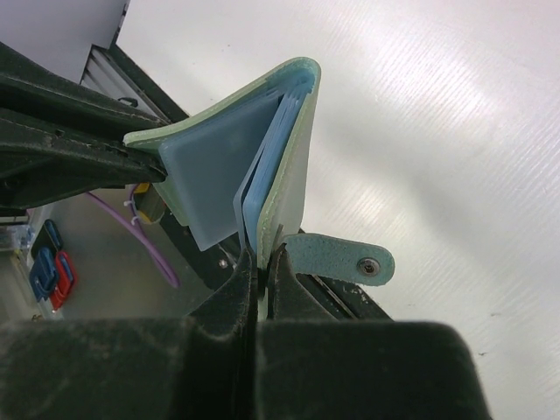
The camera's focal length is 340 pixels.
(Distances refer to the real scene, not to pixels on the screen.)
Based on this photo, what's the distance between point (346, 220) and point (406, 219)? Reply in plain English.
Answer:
The distance separating point (346, 220) and point (406, 219) is roughly 2.3 in.
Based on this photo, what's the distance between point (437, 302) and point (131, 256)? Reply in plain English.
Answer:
The distance separating point (437, 302) and point (131, 256) is roughly 18.4 in.
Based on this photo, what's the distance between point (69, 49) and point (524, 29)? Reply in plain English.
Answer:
The distance separating point (69, 49) and point (524, 29) is roughly 26.1 in.
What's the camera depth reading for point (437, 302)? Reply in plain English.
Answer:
The depth at point (437, 302) is 11.9 in.
